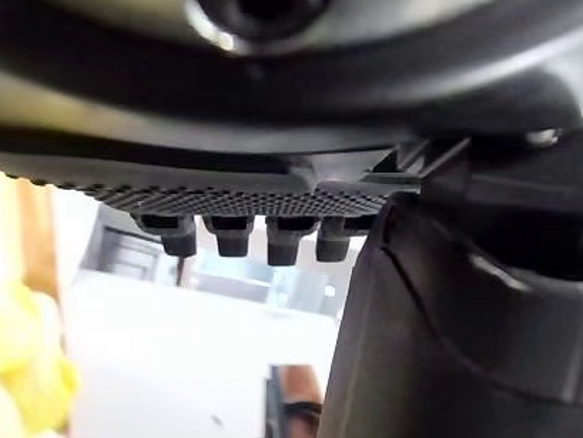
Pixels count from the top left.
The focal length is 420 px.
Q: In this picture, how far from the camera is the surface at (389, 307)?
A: 59 mm
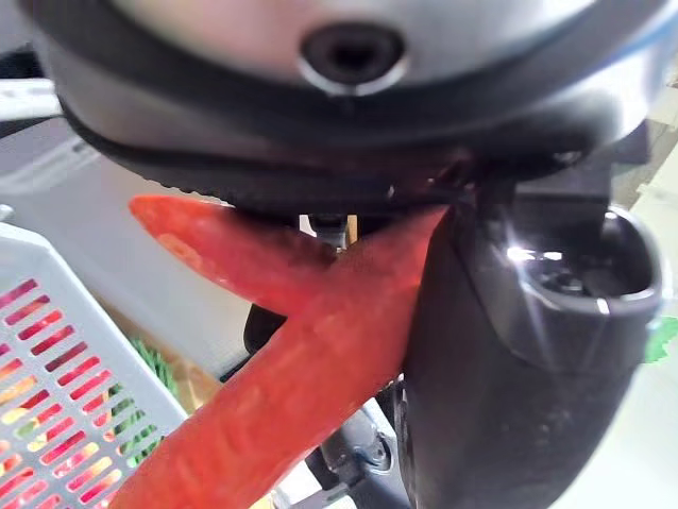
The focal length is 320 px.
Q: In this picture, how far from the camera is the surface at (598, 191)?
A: 46 mm
